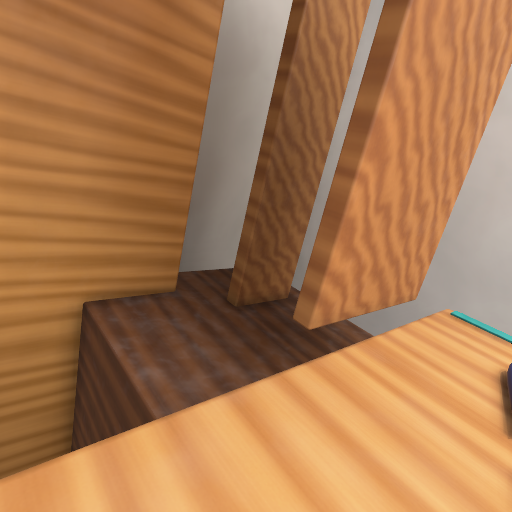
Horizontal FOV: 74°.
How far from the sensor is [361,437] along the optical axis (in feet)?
0.844

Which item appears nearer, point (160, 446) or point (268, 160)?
point (160, 446)

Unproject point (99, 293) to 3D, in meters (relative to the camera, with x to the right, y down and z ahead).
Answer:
(-0.307, 0.074, 0.663)

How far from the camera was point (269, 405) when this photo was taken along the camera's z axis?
10.53 inches

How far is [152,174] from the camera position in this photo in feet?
2.107

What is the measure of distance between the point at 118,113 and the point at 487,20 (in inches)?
20.92

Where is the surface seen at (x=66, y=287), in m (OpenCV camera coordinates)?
(-0.347, 0.058, 0.618)

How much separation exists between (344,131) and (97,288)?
1.052 m

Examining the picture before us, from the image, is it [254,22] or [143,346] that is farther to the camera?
[254,22]

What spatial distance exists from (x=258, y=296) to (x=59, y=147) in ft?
1.642

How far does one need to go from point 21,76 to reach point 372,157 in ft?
1.597

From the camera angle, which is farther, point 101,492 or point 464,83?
point 464,83

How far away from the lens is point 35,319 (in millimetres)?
604

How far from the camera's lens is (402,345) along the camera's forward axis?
0.420 metres

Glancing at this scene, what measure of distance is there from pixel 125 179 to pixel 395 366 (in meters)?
0.528

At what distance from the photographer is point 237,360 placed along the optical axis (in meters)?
0.583

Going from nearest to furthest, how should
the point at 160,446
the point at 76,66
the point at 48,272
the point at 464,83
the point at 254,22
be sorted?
1. the point at 160,446
2. the point at 464,83
3. the point at 76,66
4. the point at 48,272
5. the point at 254,22

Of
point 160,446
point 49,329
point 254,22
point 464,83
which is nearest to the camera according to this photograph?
point 160,446

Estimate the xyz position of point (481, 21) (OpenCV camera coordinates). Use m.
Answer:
(0.259, -0.270, 0.388)

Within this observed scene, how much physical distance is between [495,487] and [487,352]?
0.262 m

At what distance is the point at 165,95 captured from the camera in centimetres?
60.4

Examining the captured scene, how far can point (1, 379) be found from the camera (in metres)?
0.604

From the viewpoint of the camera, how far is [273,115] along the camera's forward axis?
0.664 m
